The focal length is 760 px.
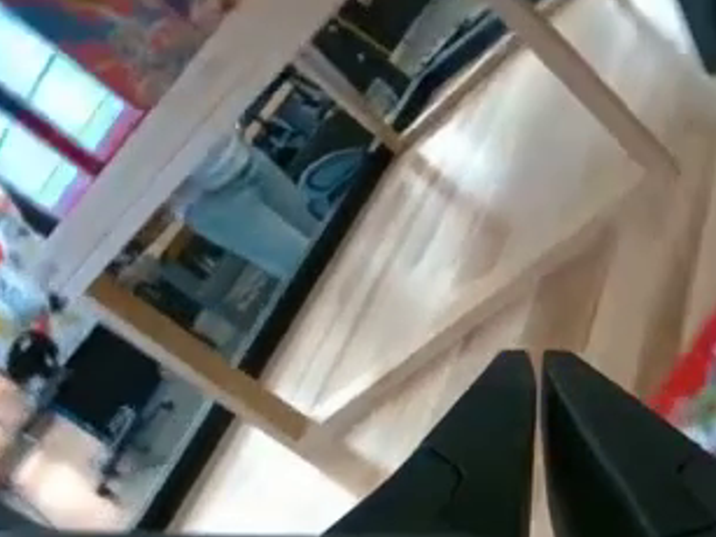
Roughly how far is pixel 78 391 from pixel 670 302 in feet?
12.15

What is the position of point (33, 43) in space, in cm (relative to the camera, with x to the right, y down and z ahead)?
(-13.0, -9.2, 32.9)

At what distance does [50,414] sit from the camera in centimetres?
354.0

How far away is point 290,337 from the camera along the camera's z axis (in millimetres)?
596

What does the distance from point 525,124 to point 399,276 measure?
0.13m

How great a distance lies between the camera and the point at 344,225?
68.0cm

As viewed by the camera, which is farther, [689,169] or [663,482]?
[689,169]

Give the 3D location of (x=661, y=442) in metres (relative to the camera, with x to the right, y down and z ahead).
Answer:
(0.030, 0.017, 0.072)

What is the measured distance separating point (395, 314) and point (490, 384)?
0.36 m

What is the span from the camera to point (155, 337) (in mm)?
402

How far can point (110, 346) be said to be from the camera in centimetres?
380.3

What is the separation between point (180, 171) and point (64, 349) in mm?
3379

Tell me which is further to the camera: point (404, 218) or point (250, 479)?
point (404, 218)

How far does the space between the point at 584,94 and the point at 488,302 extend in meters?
0.11

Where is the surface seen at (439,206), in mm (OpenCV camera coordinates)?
(57, -42, 512)

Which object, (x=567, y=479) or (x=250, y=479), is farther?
(x=250, y=479)

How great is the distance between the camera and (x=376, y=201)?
66.4 centimetres

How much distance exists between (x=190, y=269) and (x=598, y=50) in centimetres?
334.5

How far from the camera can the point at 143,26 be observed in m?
0.36

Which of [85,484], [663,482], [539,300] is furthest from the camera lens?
[85,484]

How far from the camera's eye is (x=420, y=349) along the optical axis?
36.6cm

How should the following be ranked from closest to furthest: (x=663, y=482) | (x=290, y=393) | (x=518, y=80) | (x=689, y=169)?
(x=663, y=482) → (x=689, y=169) → (x=290, y=393) → (x=518, y=80)

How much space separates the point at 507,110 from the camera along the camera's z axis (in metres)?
0.53
